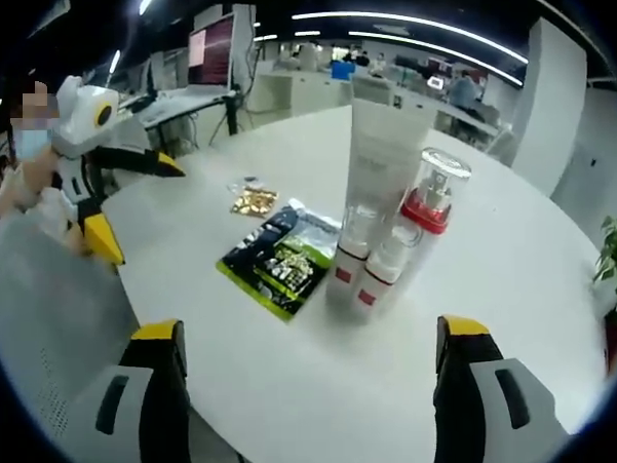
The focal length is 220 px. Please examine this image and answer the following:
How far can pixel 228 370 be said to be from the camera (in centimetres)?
16.4

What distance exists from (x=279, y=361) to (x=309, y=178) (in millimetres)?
320

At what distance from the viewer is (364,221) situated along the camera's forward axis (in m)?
0.151

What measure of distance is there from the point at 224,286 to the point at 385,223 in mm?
186

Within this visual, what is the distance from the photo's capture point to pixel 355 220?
0.156 metres

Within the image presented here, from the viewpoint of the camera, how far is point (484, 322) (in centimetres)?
19.5

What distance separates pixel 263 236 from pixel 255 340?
0.139 m

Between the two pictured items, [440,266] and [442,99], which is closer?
[440,266]

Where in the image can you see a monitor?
[215, 49]

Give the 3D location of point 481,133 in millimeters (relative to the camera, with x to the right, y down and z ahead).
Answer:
(2425, -1351, 2091)

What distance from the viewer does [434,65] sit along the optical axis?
3.029 m

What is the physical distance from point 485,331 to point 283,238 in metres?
0.247

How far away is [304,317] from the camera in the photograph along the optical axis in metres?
0.211

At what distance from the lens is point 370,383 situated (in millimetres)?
161

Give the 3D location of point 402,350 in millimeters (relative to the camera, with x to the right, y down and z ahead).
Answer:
(96, 122, 184)

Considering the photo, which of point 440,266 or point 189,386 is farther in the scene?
point 440,266

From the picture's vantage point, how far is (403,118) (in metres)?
0.123

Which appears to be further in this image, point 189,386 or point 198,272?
point 198,272
